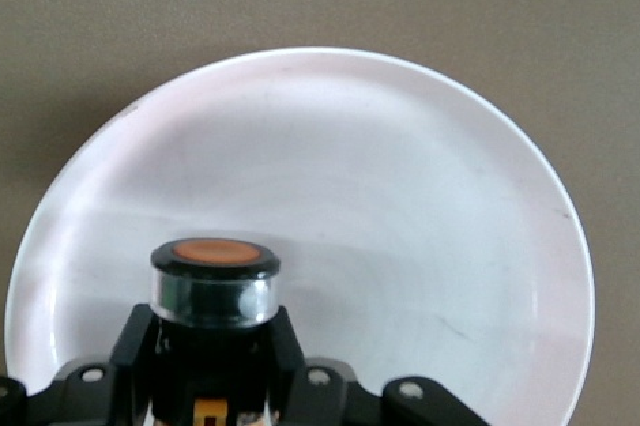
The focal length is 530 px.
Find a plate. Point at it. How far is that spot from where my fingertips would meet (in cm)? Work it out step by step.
Where the fingertips would meet: pixel (215, 338), depth ~ 16.4 cm
Plate: pixel (424, 229), depth ~ 17.5 cm
Forward = object depth - fingertip depth = 17.5 - 16.4 = 1.1 cm
Right of the fingertips ~ 6.9 cm
Down from the fingertips ~ -3.2 cm
Straight-line distance = sqrt(forward**2 + right**2 + down**2) = sqrt(1.1**2 + 6.9**2 + (-3.2)**2) = 7.7 cm
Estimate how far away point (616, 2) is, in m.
0.173
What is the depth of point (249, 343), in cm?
13.9
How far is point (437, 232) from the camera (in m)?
0.175
